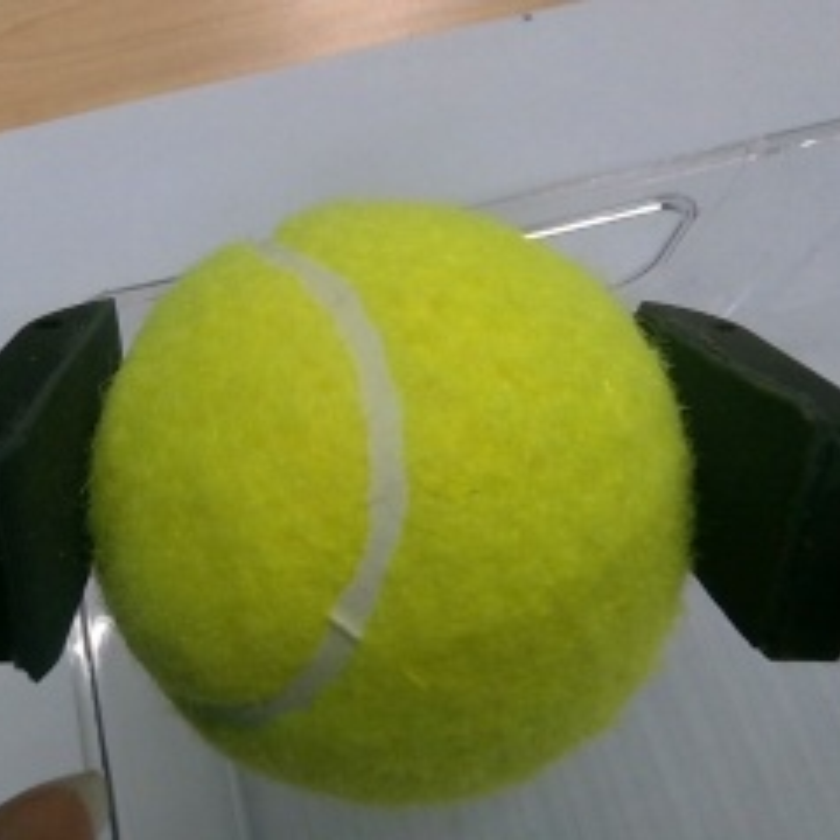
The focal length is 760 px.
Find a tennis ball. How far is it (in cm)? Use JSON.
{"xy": [390, 516], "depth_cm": 7.2}
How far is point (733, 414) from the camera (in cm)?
8.7
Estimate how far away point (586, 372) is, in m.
0.079
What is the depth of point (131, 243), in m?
0.228
